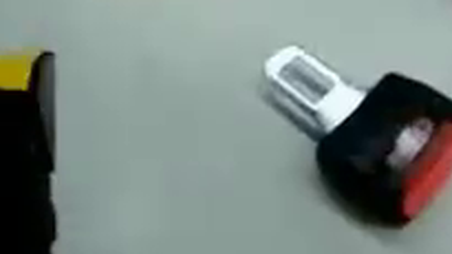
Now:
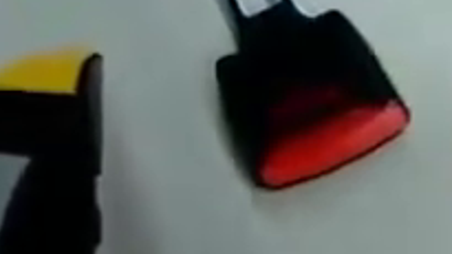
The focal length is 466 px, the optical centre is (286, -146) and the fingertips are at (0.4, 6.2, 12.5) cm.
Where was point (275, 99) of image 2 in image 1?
[388, 151]
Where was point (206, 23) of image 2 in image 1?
[272, 124]
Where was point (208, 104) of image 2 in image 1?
[309, 187]
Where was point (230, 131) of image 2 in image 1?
[341, 196]
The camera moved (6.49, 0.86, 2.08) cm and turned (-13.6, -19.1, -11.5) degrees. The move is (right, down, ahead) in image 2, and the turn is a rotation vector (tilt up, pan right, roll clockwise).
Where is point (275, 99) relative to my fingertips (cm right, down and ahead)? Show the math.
In image 1: (388, 151)
Lens distortion: significant, but it mostly cancels in the depth
Without the rotation = (388, 151) rotated by (13.6, 19.1, 11.5) degrees = (491, 65)
Parallax in x = 491 − 275 = 216 px
Pixels from centre = 491 − 286 = 205 px
Depth = (focal length × move right − pixels from centre × move ahead) / parallax = (466 × 6.49 − 205 × 2.08) / 216 = (3024.34 − 426.4) / 216 = 2597.94 / 216 = 12.0 cm
Right of the camera ≈ -0.3 cm
Down from the camera ≈ 7.0 cm
Offset = (right, down, depth) − fingertips = (-0.3, 7.0, 12.0) − (0.4, 6.2, 12.5) = (-0.7, 0.8, -0.5) cm
Would the fingertips close on that exact spot? yes
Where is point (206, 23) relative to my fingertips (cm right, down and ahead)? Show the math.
In image 1: (272, 124)
Lens distortion: significant, but it mostly cancels in the depth
Without the rotation = (272, 124) rotated by (13.6, 19.1, 11.5) degrees = (384, 5)
Parallax in x = 384 − 206 = 178 px
Pixels from centre = 384 − 286 = 98 px
Depth = (focal length × move right − pixels from centre × move ahead) / parallax = (466 × 6.49 − 98 × 2.08) / 178 = (3024.34 − 203.84) / 178 = 2820.5 / 178 = 15.8 cm
Right of the camera ≈ -2.9 cm
Down from the camera ≈ 6.1 cm
Offset = (right, down, depth) − fingertips = (-2.9, 6.1, 15.8) − (0.4, 6.2, 12.5) = (-3.3, -0.1, 3.3) cm
Would the fingertips close on that exact spot? no
